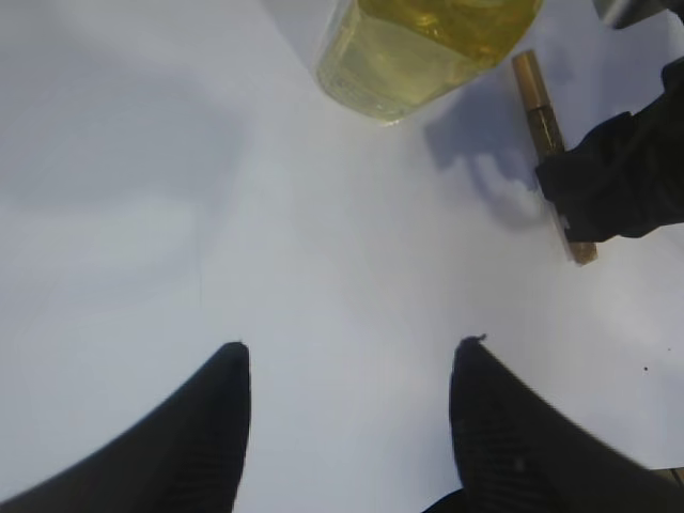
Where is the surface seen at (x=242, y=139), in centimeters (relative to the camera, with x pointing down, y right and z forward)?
(-5.3, -5.4, 28.1)

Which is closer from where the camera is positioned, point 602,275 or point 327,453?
point 327,453

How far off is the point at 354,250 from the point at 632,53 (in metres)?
0.209

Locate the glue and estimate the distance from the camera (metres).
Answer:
[540,107], 0.305 metres

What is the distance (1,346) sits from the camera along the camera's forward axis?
10.42 inches

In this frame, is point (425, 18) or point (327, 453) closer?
point (425, 18)

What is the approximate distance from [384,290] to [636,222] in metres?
0.130

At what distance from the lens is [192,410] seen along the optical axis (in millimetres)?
87

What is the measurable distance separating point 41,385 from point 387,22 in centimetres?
24.2

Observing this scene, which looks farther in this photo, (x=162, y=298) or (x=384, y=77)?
(x=162, y=298)

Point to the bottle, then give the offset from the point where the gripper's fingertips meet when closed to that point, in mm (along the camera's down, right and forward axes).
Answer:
(428, 44), offset (-95, 25, 51)

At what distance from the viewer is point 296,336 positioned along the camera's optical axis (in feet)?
0.961

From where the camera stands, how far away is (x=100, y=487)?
6.6 cm

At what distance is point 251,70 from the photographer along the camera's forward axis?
28.0 cm

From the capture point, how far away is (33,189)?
0.263 m

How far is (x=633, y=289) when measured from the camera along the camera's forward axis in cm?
33.4

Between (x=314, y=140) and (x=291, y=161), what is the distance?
0.018 m

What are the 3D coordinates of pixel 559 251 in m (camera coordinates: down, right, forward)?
(0.007, 0.132, 0.322)

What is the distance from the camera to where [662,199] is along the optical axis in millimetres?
215
